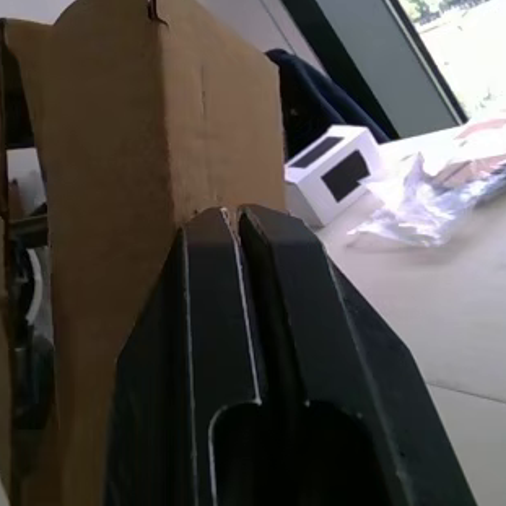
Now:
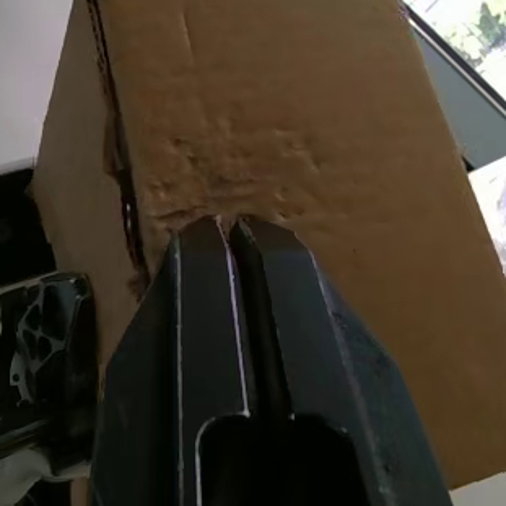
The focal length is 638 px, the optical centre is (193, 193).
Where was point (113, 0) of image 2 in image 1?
moved
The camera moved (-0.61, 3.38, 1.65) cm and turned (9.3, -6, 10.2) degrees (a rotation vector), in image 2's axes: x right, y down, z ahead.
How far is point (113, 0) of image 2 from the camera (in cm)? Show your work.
Match in image 1: it moved, so can't triangulate
Depth ≈ 11.8 cm
